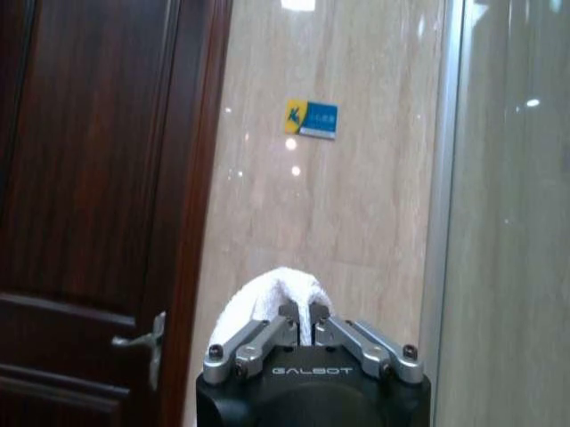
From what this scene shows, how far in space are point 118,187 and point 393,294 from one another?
0.76m

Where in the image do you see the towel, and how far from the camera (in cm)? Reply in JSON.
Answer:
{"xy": [267, 298], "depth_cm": 21.3}

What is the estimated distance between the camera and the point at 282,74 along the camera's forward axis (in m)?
0.70

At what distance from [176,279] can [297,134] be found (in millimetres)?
380

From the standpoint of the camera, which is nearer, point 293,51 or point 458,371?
point 458,371

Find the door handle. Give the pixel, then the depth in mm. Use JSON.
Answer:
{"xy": [147, 342], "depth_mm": 753}

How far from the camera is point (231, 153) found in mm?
694

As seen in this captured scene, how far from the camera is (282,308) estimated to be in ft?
0.66

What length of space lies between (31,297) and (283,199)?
73.6 cm

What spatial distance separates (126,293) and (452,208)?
0.84m

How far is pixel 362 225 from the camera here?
672mm

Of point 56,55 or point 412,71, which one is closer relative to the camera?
point 412,71

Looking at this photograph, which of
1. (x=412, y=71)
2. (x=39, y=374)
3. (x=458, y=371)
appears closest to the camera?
(x=458, y=371)

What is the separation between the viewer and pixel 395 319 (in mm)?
653

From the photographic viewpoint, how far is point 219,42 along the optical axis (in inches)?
27.20

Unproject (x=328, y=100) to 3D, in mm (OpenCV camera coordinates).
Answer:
(94, -212, 694)

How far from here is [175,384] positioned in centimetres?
64.6

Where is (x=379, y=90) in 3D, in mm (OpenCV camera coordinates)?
(217, -231, 691)

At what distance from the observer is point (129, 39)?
820 millimetres
